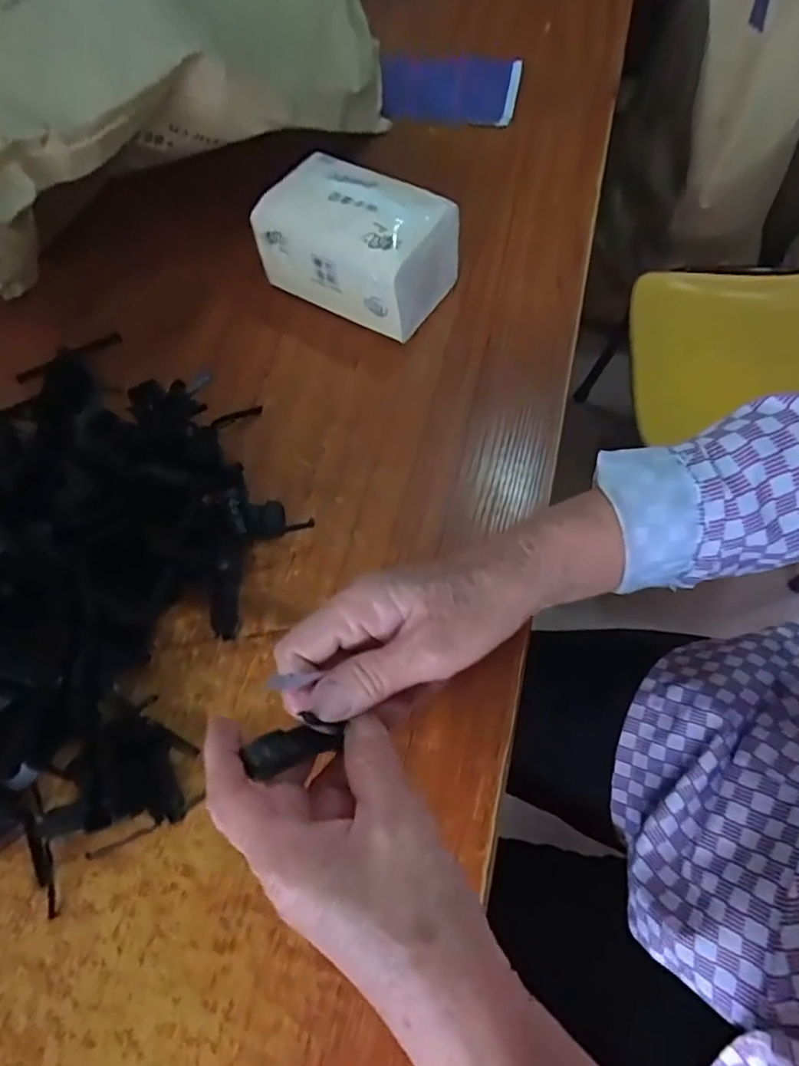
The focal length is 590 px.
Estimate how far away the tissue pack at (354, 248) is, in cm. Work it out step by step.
Edges: (258, 200), (455, 284)
Actual size ≈ 16.6 cm
Size in pixels = √((455 - 258)² + (284 - 200)²) = 214 px
Distance = focal length · actual size / size in pixels = 590 · 16.6 / 214 = 45.8 cm
